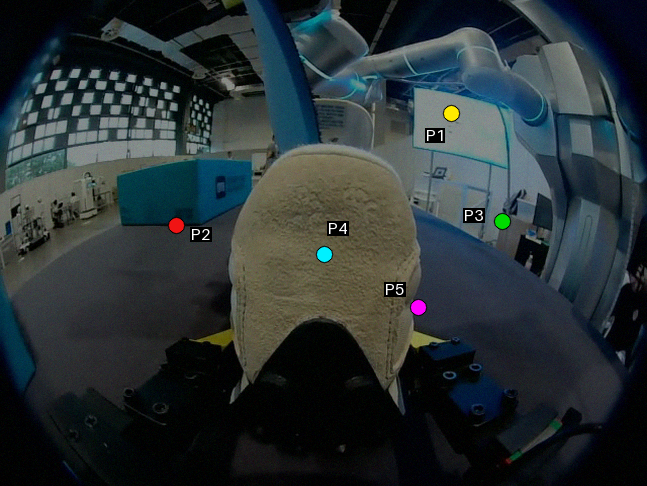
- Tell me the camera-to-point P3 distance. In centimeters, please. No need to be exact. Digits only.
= 219
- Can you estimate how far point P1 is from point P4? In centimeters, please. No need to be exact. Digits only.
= 220
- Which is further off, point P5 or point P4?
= point P5
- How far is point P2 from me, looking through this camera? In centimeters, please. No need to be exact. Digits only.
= 40
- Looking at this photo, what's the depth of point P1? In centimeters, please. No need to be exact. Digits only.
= 142
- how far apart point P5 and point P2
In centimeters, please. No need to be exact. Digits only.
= 48
